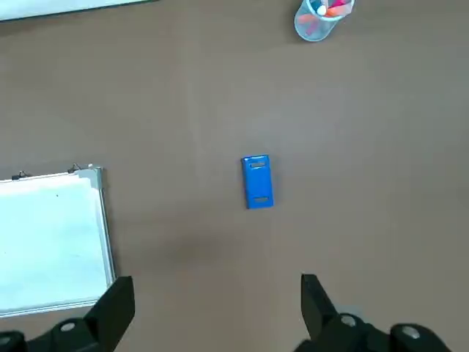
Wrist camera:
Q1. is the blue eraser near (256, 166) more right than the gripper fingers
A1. Yes

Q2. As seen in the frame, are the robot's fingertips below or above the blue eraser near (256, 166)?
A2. Below

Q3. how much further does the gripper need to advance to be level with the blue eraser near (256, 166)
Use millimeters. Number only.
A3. 434

